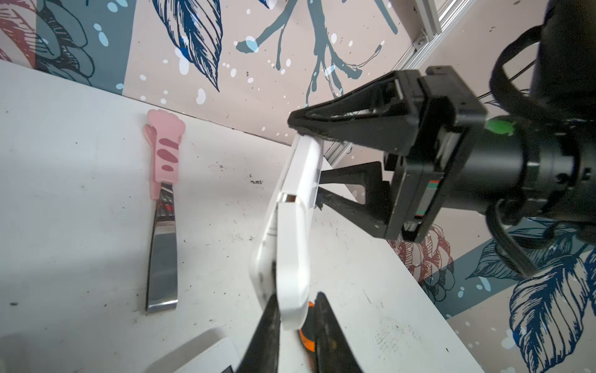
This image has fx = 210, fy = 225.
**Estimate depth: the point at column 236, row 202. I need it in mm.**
299 millimeters.

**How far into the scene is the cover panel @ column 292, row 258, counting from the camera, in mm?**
80 millimeters.

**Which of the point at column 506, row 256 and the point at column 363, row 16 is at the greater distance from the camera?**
The point at column 363, row 16.

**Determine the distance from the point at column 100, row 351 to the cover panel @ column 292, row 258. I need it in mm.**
155 millimeters.

